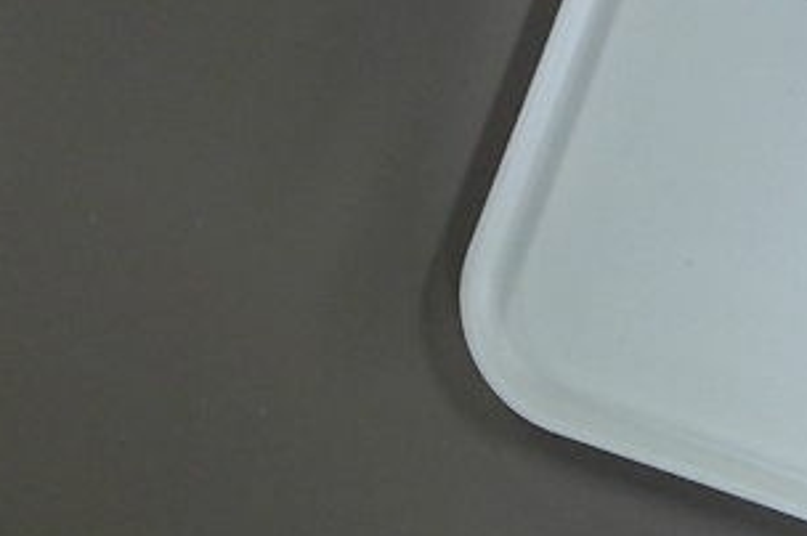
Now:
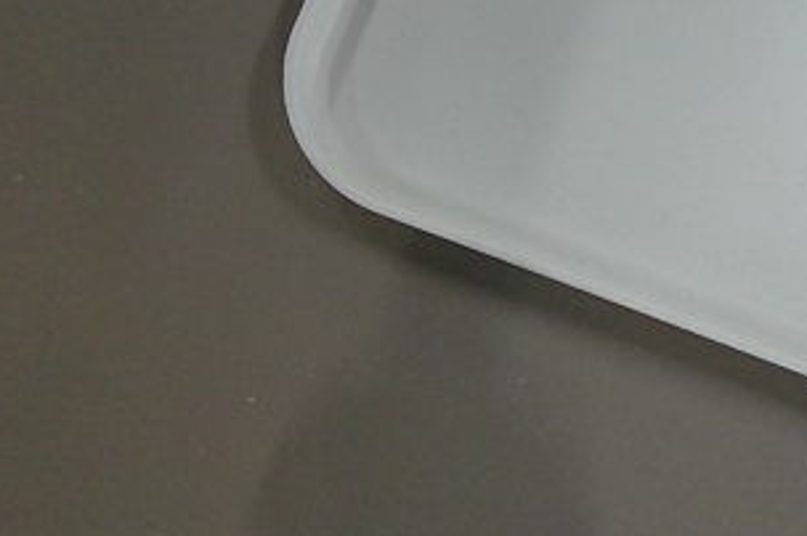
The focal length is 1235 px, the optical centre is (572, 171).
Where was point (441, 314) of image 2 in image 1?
[614, 520]
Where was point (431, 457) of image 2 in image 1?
out of view
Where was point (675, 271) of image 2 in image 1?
out of view
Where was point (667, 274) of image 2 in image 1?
out of view
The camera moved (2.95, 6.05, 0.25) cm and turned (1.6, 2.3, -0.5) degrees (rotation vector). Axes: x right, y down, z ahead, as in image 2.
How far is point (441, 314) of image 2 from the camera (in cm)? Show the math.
Match in image 1: (614, 520)
Lens distortion: small
Without the rotation = (614, 520) rotated by (-1.6, -2.3, 0.5) degrees = (561, 558)
Shift in y = 558 - 314 = 244 px
Pixels from centre = 558 - 171 = 387 px
Depth = (focal length * move down - pixels from centre * move ahead) / shift = (1235 * 6.05 - 387 * 0.25) / 244 = (7471.75 - 96.75) / 244 = 7375 / 244 = 30.2 cm
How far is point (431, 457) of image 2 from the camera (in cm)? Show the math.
Match in image 1: out of view, so can't triangulate
Estimated depth ≈ 29.7 cm
